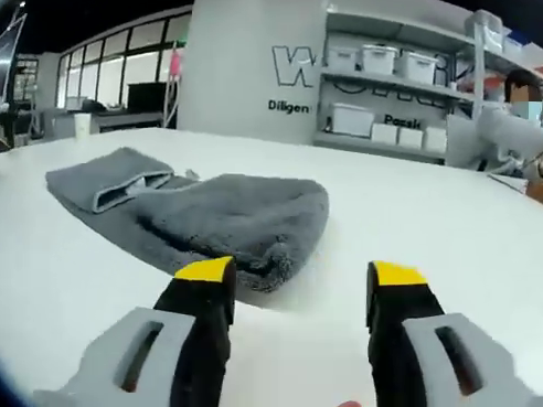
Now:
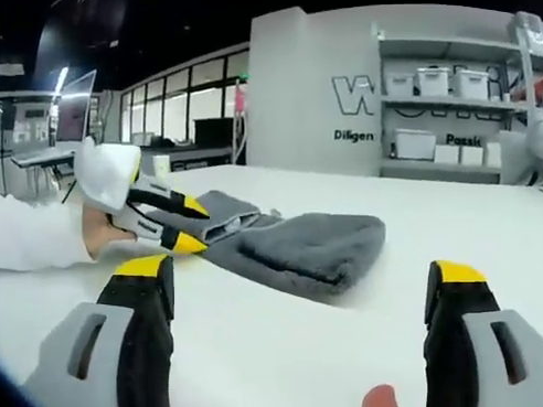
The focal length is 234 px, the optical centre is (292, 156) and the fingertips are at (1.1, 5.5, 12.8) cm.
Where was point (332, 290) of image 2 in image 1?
[260, 285]
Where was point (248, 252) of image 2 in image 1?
[145, 221]
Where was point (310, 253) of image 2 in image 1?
[230, 226]
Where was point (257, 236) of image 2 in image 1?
[160, 200]
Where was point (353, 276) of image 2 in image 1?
[291, 262]
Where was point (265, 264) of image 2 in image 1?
[165, 239]
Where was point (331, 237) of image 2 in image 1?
[258, 205]
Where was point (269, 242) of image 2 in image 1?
[176, 209]
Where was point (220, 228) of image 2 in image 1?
[118, 191]
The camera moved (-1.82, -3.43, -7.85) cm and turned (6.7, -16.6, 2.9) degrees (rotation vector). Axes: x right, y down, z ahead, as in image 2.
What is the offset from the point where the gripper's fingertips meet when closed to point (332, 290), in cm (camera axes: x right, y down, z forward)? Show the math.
Same point in image 1: (260, 285)
Lens distortion: too large to triangulate
Depth by eye ~ 20.2 cm
Right of the camera ~ 3.9 cm
Down from the camera ~ 13.4 cm
From the fingertips = (right, down, depth) - fingertips = (3.9, 13.4, 20.2) - (1.1, 5.5, 12.8) = (2.8, 7.9, 7.4) cm
Is that point where the fingertips would close? no
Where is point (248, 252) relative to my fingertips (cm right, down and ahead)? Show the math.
Same point in image 1: (145, 221)
Lens distortion: too large to triangulate
Depth by eye ~ 27.4 cm
Right of the camera ~ -5.5 cm
Down from the camera ~ 12.1 cm
From the fingertips = (right, down, depth) - fingertips = (-5.5, 12.1, 27.4) - (1.1, 5.5, 12.8) = (-6.6, 6.6, 14.6) cm
Is that point where the fingertips would close? no
